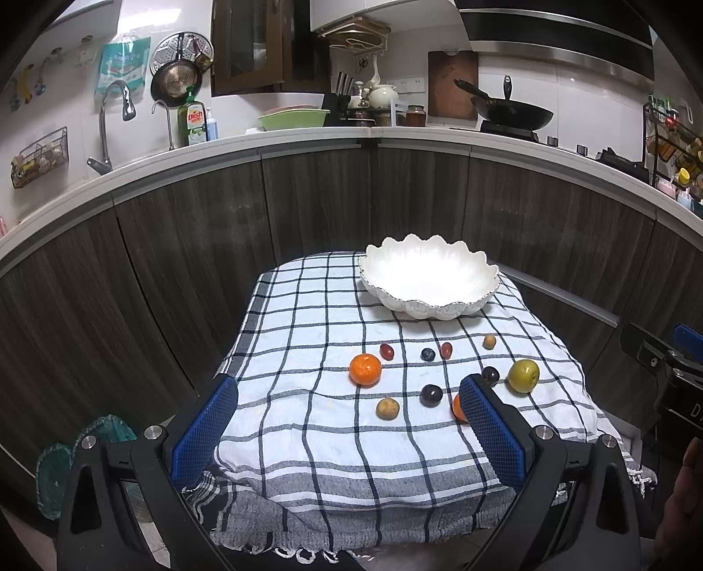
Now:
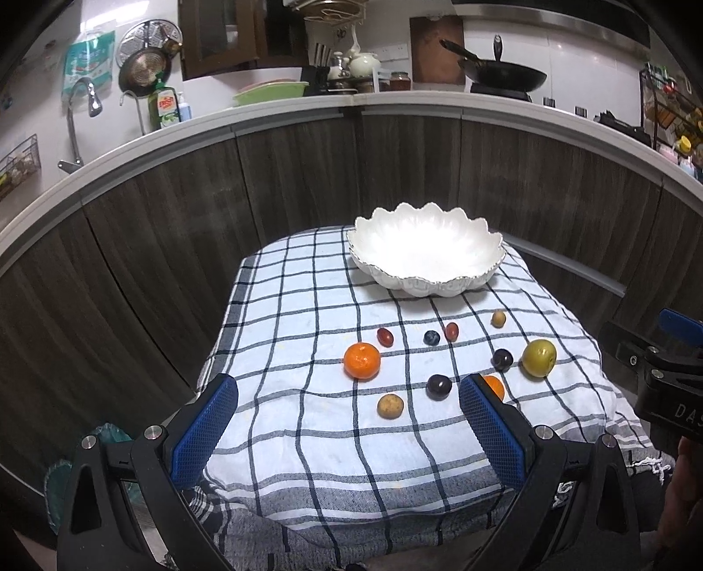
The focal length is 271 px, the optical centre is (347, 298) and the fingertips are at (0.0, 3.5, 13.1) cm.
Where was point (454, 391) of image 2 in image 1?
[445, 399]
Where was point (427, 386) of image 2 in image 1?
[421, 395]
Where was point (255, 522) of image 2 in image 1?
[257, 504]
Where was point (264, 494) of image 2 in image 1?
[270, 478]
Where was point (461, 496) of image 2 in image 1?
[446, 490]
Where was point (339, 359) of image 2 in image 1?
[345, 368]
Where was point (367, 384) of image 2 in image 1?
[368, 390]
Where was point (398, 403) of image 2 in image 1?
[394, 405]
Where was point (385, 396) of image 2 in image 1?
[384, 400]
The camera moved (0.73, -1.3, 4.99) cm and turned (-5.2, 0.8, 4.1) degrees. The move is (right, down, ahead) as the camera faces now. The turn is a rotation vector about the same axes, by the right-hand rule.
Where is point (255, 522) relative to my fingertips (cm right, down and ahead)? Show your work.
Same point in image 1: (257, 504)
Lens distortion: too large to triangulate
Depth by eye ≈ 17.9 cm
Right of the camera ≈ -8.8 cm
Down from the camera ≈ 21.3 cm
From the fingertips = (right, down, depth) - fingertips = (-8.8, 21.3, 17.9) - (0.0, 3.5, 13.1) = (-8.8, 17.8, 4.8) cm
Between the fingers? no
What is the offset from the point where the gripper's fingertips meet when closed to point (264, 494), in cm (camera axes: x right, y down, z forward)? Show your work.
Same point in image 1: (270, 478)
Lens distortion: too large to triangulate
Depth by eye ≈ 20.4 cm
Right of the camera ≈ -8.1 cm
Down from the camera ≈ 19.1 cm
From the fingertips = (right, down, depth) - fingertips = (-8.1, 19.1, 20.4) - (0.0, 3.5, 13.1) = (-8.1, 15.6, 7.3) cm
Between the fingers? no
